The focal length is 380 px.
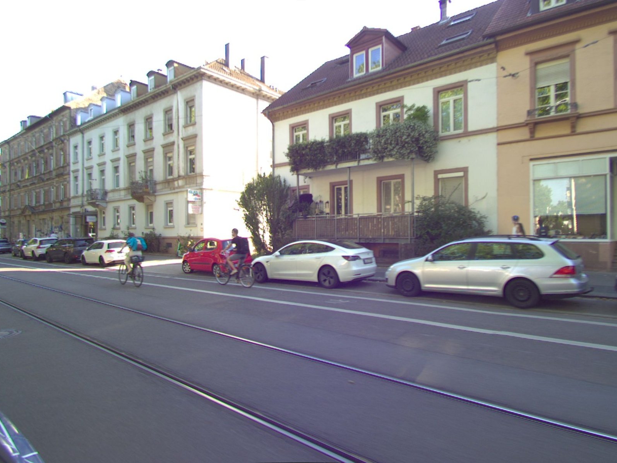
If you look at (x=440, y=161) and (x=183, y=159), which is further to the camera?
(x=183, y=159)

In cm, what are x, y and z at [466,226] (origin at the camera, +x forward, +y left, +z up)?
(1368, -557, 18)

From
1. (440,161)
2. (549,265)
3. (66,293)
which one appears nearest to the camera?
(549,265)

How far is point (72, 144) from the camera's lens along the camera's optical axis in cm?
4045

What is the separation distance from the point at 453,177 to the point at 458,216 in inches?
83.0

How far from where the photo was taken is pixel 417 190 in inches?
639

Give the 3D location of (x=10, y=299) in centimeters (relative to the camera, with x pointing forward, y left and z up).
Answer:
(946, 740, -164)

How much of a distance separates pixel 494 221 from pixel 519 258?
22.4 ft

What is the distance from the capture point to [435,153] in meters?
15.8

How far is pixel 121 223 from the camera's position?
33.7 m

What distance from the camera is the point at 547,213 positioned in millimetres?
13449

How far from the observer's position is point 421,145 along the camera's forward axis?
1493 centimetres

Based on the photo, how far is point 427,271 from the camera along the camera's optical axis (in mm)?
9447

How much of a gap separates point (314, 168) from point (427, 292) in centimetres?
948

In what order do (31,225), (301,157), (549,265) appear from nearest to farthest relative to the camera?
1. (549,265)
2. (301,157)
3. (31,225)

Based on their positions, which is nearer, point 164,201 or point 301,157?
point 301,157

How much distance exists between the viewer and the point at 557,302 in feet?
27.0

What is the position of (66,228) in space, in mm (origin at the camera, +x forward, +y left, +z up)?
(41209, 26083, 346)

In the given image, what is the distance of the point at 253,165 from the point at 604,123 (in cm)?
2175

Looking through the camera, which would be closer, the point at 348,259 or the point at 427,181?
the point at 348,259

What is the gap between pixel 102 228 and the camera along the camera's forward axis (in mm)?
36546

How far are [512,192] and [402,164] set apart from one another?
14.3 feet

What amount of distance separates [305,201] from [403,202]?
520cm
